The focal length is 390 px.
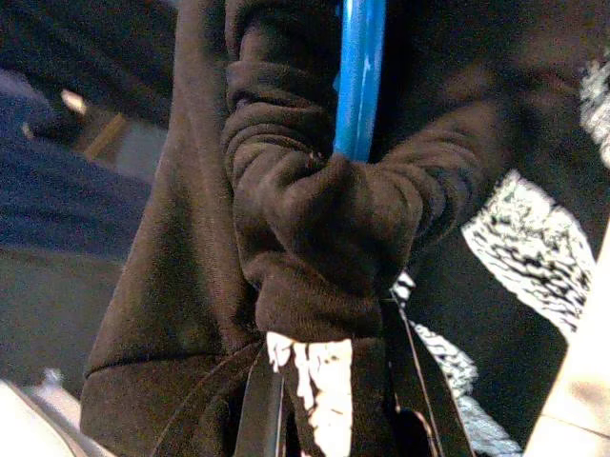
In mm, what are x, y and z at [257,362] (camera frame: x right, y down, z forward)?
(-9, 25, 71)

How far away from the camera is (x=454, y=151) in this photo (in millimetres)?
90

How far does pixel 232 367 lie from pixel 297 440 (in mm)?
34

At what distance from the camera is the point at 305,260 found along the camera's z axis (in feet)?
0.21

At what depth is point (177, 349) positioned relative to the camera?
0.12 meters

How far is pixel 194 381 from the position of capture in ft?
0.35

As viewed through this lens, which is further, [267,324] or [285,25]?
[285,25]

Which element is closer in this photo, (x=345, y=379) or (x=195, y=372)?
(x=345, y=379)

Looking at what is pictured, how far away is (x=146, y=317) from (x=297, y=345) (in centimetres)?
7.7

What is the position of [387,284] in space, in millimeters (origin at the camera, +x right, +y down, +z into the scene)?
(15, 11, 74)

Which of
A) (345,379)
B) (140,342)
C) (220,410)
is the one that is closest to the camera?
(345,379)

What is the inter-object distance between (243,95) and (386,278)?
0.202 feet

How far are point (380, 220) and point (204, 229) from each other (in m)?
0.07

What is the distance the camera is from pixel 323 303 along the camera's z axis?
0.211 ft

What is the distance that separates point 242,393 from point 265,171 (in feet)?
0.17

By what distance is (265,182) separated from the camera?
0.07m

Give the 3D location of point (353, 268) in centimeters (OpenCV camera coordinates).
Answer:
(0.8, 0.7, 6.7)

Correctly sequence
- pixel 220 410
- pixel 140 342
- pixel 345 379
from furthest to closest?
1. pixel 140 342
2. pixel 220 410
3. pixel 345 379

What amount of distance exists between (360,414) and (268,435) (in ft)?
0.05

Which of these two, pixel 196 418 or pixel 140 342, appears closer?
pixel 196 418

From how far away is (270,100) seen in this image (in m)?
0.10

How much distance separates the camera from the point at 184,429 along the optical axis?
8.2 cm

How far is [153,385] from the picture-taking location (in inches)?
4.40
